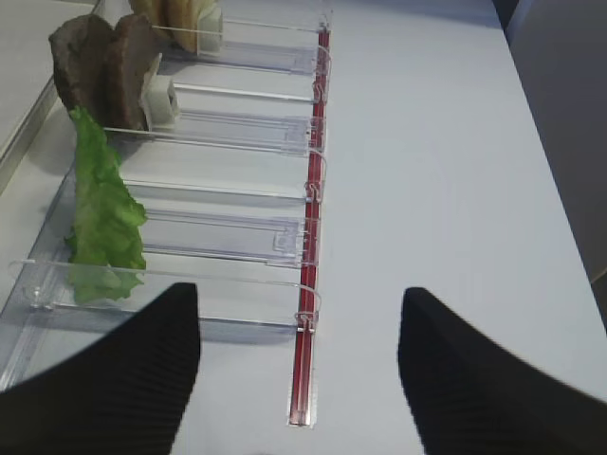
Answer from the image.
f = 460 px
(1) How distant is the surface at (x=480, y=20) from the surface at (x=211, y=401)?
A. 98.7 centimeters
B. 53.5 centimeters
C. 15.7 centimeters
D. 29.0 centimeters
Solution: B
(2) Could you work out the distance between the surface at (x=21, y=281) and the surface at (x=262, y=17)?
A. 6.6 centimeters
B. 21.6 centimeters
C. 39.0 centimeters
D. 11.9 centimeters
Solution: C
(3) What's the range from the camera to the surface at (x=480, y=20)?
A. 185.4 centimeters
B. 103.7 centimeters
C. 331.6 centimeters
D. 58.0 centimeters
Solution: D
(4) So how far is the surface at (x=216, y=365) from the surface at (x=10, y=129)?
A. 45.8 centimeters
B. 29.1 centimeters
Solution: B
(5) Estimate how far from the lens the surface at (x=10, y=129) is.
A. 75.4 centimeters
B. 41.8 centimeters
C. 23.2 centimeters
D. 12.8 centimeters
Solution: B
